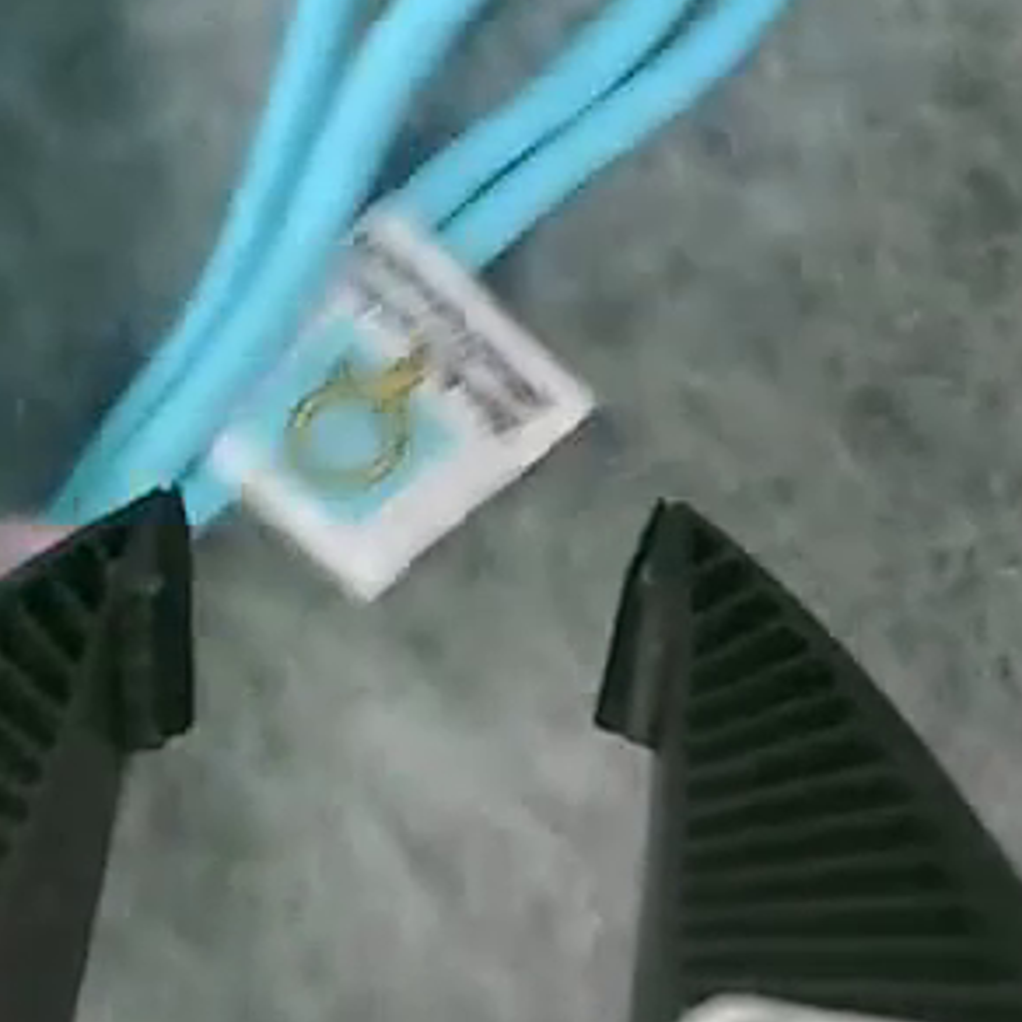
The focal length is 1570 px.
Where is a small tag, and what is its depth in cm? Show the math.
Location: (411, 404)
Edges: (276, 524), (491, 299)
Size in pixels = √((491 − 276)² + (524 − 299)²) = 311 px
Physical size ≈ 3.1 cm
Depth = focal length × physical size / size in pixels = 1570 × 3.1 / 311 = 15.6 cm
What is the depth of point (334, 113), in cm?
15.6
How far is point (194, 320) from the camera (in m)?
0.159
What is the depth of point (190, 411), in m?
0.155
